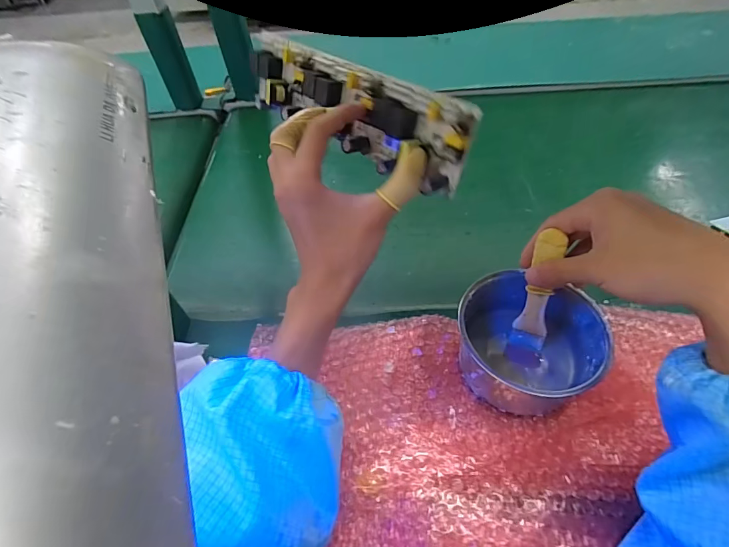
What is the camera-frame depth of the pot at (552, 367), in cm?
35.2
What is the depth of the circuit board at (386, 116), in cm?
31.9
